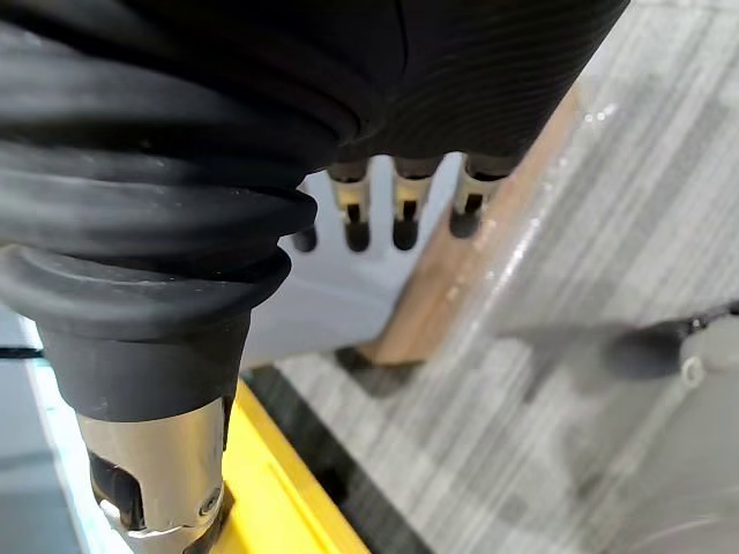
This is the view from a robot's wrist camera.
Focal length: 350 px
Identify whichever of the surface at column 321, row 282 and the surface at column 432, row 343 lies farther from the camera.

surface at column 432, row 343

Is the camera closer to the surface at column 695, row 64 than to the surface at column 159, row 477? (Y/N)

N

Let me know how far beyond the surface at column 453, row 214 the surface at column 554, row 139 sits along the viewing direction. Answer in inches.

14.4

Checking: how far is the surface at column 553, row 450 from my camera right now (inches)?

19.4

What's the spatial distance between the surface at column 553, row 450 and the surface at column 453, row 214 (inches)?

19.0

